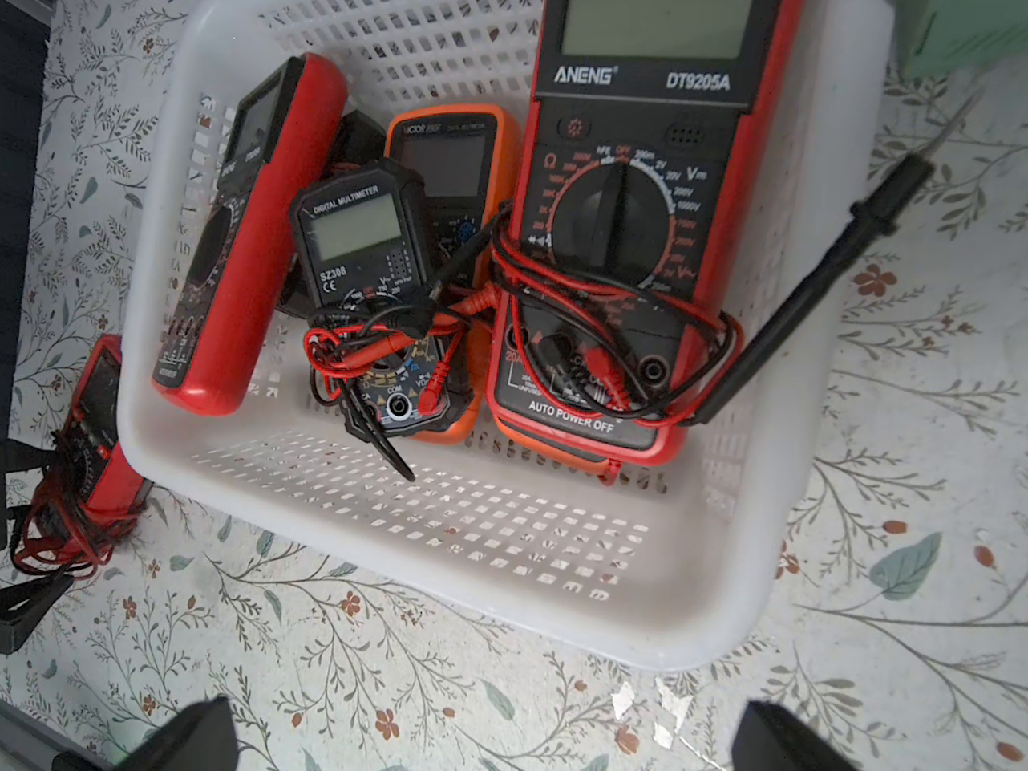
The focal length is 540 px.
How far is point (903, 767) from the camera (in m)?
0.234
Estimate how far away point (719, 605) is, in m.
0.173
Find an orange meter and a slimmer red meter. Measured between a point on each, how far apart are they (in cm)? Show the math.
Orange meter: pixel (451, 161), depth ≈ 30.4 cm
Slimmer red meter: pixel (236, 243), depth ≈ 28.1 cm
Offset across the image ≈ 12.1 cm
Depth offset = 30.4 - 28.1 = 2.3 cm
Straight-line distance = √(offset across the image² + depth offset²) = √(12.1² + 2.3²) = 12.3 cm
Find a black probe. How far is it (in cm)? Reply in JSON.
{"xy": [819, 278], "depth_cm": 15.1}
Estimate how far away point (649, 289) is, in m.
0.204
